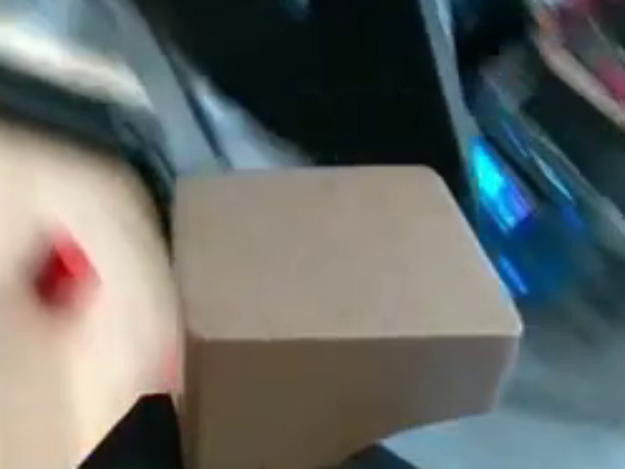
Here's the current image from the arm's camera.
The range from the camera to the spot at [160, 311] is 522 mm.
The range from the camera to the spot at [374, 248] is 88 mm.
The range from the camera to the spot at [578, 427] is 3172 mm.
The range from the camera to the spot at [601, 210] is 3949 mm.
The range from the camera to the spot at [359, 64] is 124 mm.
